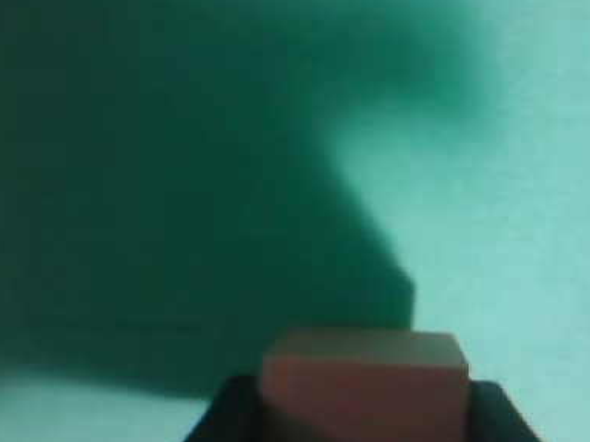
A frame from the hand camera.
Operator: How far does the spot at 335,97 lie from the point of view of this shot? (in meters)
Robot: Approximately 0.14 metres.
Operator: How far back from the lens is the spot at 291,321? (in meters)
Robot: Around 0.14 metres.
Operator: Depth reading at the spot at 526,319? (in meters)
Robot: The spot at 526,319 sits about 0.15 metres away.
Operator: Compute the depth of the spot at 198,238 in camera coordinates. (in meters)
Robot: I'd estimate 0.14 metres.
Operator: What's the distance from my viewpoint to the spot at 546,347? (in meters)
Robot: The camera is 0.15 metres from the spot at 546,347.
